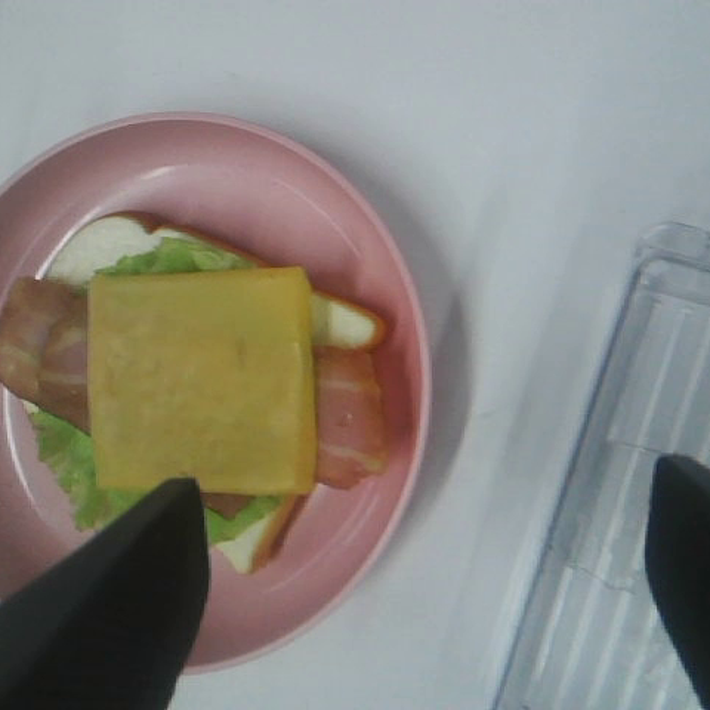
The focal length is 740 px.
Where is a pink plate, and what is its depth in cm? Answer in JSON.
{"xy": [213, 173], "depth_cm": 29.4}
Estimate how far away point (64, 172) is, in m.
0.290
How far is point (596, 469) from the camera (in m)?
0.278
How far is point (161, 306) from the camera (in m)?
0.271
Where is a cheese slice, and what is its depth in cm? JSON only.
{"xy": [200, 366], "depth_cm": 26.4}
